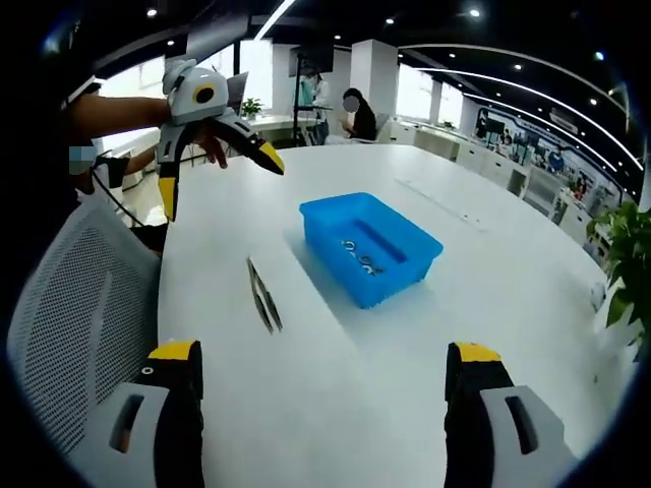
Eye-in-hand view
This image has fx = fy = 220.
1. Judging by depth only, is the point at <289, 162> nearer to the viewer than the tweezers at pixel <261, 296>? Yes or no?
No
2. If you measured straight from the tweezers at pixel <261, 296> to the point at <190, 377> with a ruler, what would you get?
16.7 centimetres
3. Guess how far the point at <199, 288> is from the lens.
23.2 centimetres
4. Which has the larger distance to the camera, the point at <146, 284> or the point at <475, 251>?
The point at <475, 251>
